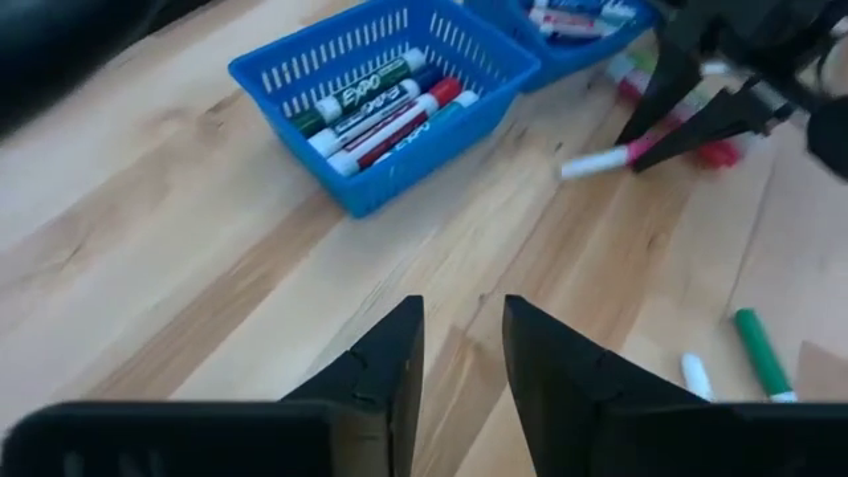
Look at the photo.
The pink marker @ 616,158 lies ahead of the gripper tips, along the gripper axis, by 20 cm.
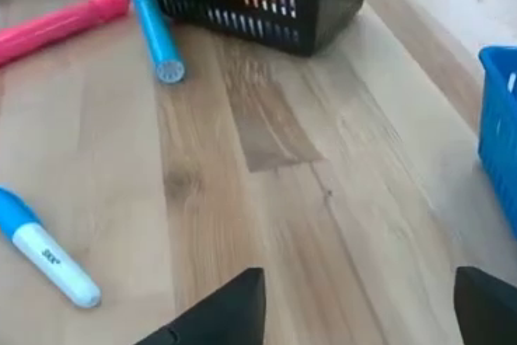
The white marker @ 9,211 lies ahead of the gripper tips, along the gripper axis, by 9 cm.
